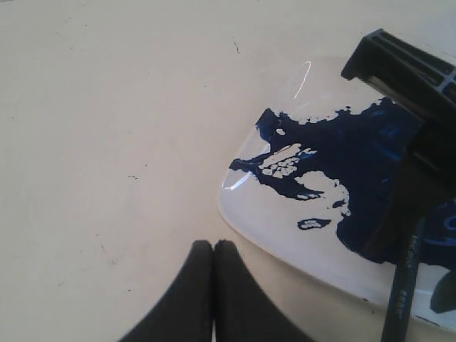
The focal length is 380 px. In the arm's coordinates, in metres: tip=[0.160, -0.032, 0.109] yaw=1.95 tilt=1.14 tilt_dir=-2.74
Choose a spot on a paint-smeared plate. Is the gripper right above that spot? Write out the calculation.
Paint-smeared plate: at (271, 230)
Where the gripper would land: below the picture
Offset right in the picture ≈ 0.036 m
Offset up in the picture ≈ 0.095 m
Picture right, in the arm's axes = (cos(yaw), sin(yaw)) = (cos(1.95), sin(1.95)) = (-0.370, 0.929)
Picture up, in the arm's axes = (-sin(yaw), cos(yaw)) = (-0.929, -0.370)
Move = offset right × picture right + offset up × picture up = 0.036 × (-0.370, 0.929) + 0.095 × (-0.929, -0.370) = (-0.102, -0.002) m
New position = tip + move = (0.160, -0.032) + (-0.102, -0.002) = (0.058, -0.034) m
Distance to move = √((-0.102)² + (-0.002)²) = 0.102 m
Lined up (within 0.02 m)? 0.102 ≥ 0.02, so no
